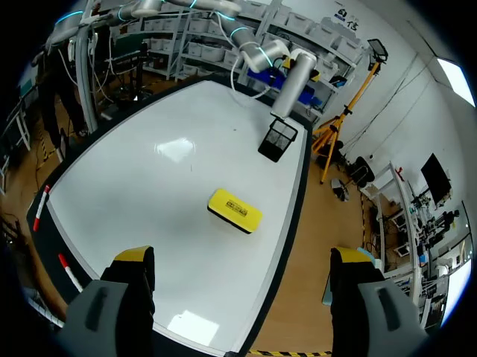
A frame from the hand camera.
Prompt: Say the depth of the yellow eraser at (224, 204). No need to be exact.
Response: Around 31 centimeters.

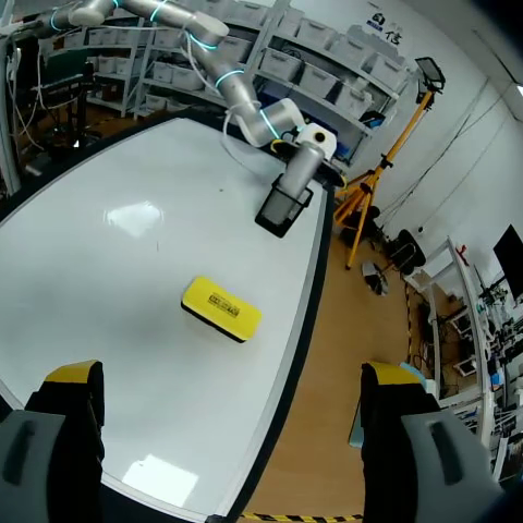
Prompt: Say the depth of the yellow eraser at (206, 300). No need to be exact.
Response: Around 31 centimeters.

